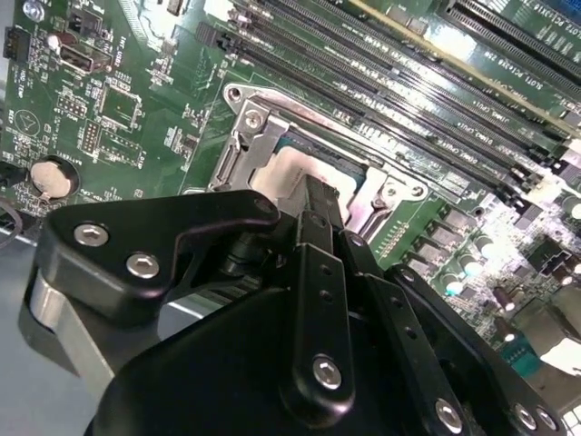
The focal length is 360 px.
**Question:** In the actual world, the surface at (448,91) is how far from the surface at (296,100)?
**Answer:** 0.063 m

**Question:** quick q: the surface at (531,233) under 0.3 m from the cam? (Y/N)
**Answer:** Y

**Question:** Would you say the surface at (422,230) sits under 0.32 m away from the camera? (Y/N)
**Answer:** Y

